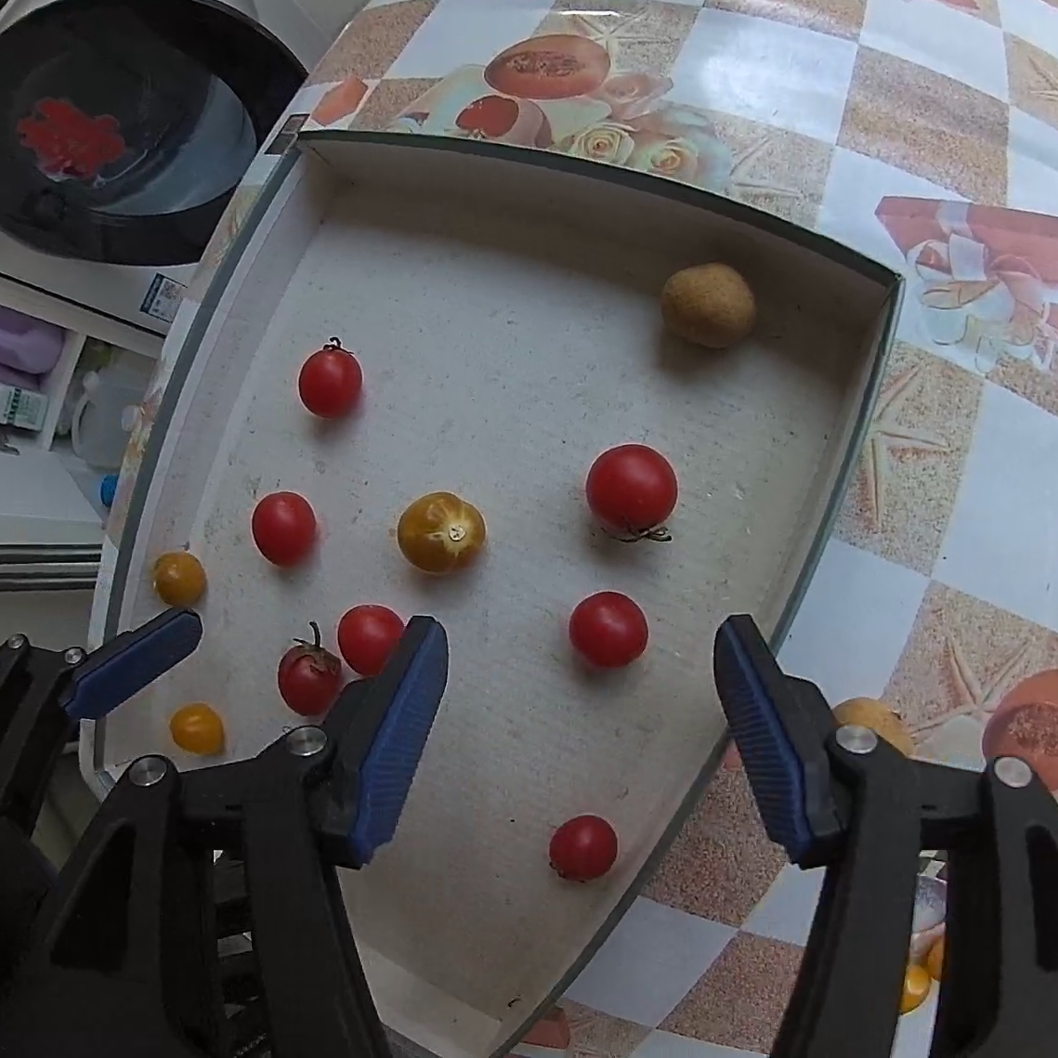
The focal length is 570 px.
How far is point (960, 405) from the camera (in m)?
0.141
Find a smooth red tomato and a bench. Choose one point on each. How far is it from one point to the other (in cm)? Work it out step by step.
Smooth red tomato: at (607, 629), depth ≈ 14.0 cm
Bench: at (1010, 444), depth ≈ 13.6 cm
Gap in the image plane ≈ 13.2 cm
Depth gap = 14.0 − 13.6 = 0.4 cm
Total distance = √(gap in the image plane² + depth gap²) = √(13.2² + 0.4²) = 13.2 cm
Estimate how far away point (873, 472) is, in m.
0.146
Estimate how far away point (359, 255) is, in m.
0.189
